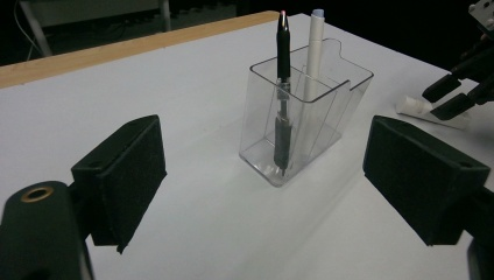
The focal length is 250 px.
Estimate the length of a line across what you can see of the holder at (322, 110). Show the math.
Actual size ≈ 15.5 cm
Edges: (241, 158), (339, 56)
Size in pixels = √((339 - 241)² + (158 - 56)²) = 141 px
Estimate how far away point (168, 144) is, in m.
0.275
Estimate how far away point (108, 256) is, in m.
0.187
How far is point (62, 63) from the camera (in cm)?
40.0
